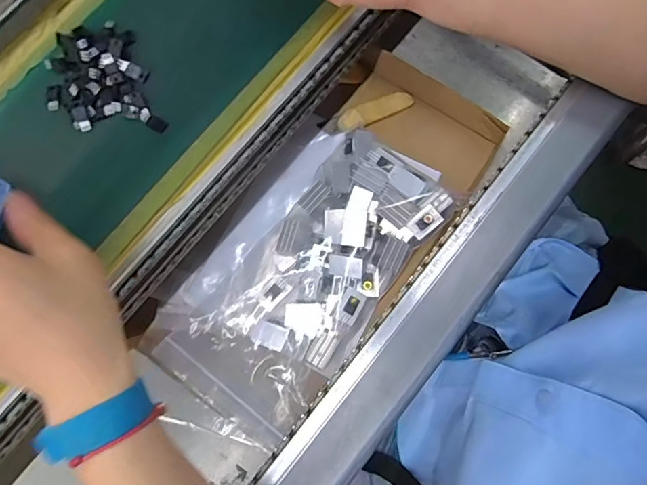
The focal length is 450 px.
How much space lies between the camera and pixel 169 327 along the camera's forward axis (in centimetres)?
42.5

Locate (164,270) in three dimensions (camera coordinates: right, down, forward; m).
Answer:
(-0.130, 0.023, 0.383)

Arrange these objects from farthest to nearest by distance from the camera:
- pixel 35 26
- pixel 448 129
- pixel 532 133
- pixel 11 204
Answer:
pixel 448 129, pixel 35 26, pixel 532 133, pixel 11 204

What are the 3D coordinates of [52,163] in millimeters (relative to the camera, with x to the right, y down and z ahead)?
(-206, -60, 362)

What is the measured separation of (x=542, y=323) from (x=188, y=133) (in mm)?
342

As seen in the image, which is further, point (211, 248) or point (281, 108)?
point (211, 248)

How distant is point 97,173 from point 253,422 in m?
0.24

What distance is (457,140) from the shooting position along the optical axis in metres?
0.46

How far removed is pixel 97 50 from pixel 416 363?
345 millimetres

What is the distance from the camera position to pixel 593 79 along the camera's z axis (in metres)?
0.32

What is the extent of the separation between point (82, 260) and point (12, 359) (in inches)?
2.24

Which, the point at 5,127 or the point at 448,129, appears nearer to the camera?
the point at 5,127

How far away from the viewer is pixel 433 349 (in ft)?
1.01

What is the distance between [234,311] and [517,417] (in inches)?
10.22

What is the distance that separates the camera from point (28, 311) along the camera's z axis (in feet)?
0.75

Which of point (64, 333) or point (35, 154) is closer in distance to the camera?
point (64, 333)

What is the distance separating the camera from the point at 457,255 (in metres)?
0.32

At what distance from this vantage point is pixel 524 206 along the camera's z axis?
322 millimetres

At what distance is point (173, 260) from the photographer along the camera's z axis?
15.06 inches

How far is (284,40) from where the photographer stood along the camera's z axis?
0.35 m

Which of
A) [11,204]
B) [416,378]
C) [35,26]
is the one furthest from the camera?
[35,26]

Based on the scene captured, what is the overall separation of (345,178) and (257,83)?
12.4 cm

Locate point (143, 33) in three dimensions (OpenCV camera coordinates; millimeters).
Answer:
(-146, -171, 380)
